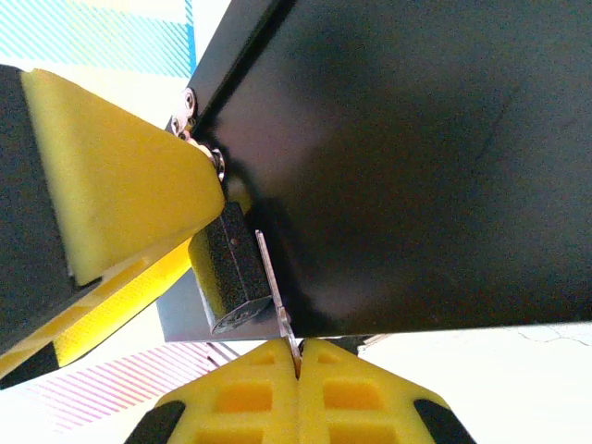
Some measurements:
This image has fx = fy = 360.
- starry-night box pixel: starry-night box not found
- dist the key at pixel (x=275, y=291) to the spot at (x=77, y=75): 56.0 cm
